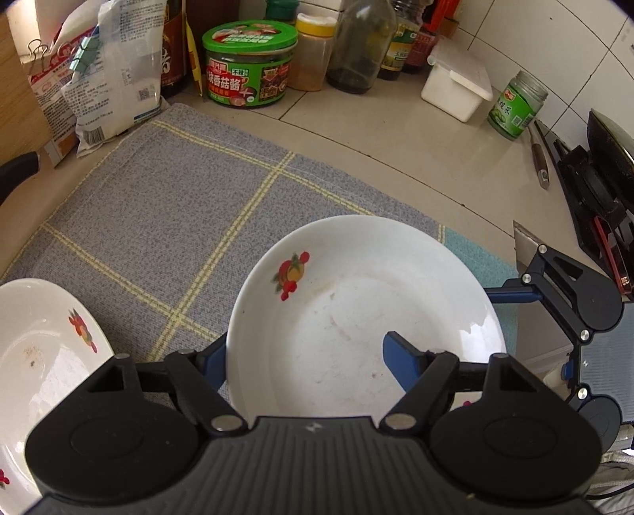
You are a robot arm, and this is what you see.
Q: Locate a woven grey checked cloth and estimate the distance from the camera (centimeters).
A: (159,217), 20.3 cm
Q: Guess how far the spot at (173,167) is from the lens.
A: About 22.7 cm
Q: Give the pixel coordinates of a green-lidded jar.
A: (249,66)
Q: The spot at (143,44) is how far from the white glazed plate at (357,297)?
A: About 29.3 cm
